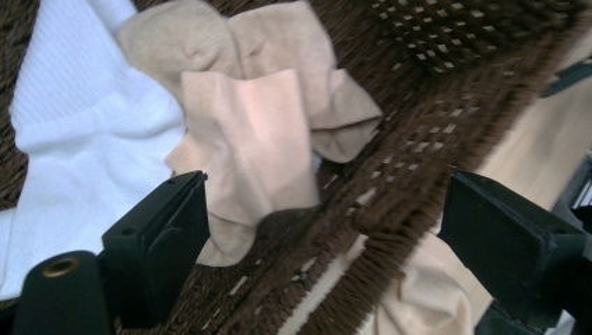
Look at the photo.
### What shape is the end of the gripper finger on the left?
Blocky, with rounded corners

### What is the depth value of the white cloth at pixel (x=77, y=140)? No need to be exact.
Around 0.17 m

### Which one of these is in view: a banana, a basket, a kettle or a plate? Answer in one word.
Basket

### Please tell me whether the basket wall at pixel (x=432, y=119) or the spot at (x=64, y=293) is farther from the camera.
The basket wall at pixel (x=432, y=119)

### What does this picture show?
A black two-fingered gripper is over a dark brown woven basket holding beige and white socks or cloths.

